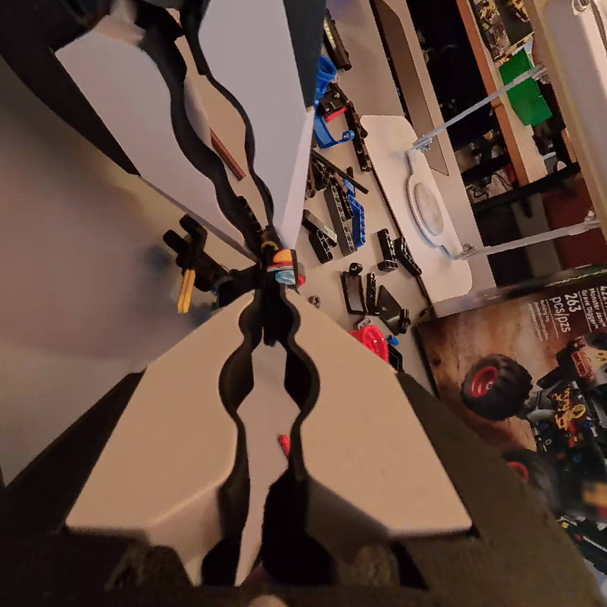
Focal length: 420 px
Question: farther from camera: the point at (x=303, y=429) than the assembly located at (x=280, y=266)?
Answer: No

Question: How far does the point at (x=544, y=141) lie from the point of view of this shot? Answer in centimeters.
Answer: 218.6 cm

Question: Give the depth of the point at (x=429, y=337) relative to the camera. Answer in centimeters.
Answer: 37.6 cm

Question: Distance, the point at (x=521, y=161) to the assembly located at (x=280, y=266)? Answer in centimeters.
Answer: 172.0 cm

